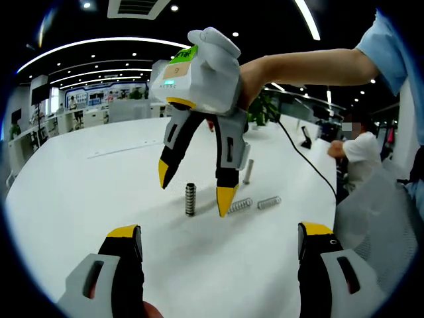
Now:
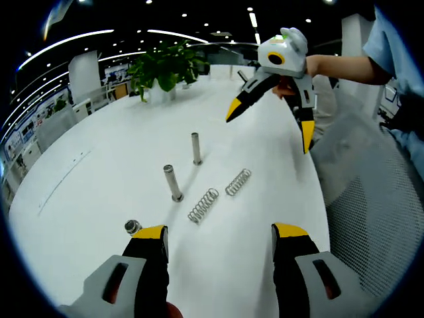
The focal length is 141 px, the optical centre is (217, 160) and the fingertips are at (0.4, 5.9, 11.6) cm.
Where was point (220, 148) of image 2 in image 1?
[266, 180]
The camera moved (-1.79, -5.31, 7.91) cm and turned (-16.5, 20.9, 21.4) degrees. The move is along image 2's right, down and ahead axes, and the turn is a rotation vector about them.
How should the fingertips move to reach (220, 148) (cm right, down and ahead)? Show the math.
In image 1: (266, 180)
Lens distortion: small
Corrected for the turn = (266, 180) rotated by (16.5, -20.9, -21.4) degrees = (210, 130)
Parallax in y = 130 − 148 = -18 px
Pixels from centre = 130 − 160 = -30 px
Depth = (focal length × move down − pixels from centre × move ahead) ÷ parallax = (141 × (-5.31) − (-30) × 7.91) ÷ (-18) = (-748.71 − (-237.3)) ÷ (-18) = -511.41 ÷ (-18) = 28.4 cm
Right of the camera = (x − centre x) × depth ÷ focal length = (220 − 217) × 28.4 ÷ 141 = 0.6 cm
Down from the camera = (y − centre y) × depth ÷ focal length = (148 − 160) × 28.4 ÷ 141 = -2.4 cm
From the fingertips = (right, down, depth) − fingertips = (0.6, -2.4, 28.4) − (0.4, 5.9, 11.6) = (0.2, -8.3, 16.8) cm
Would closing now pinch that exact spot? no
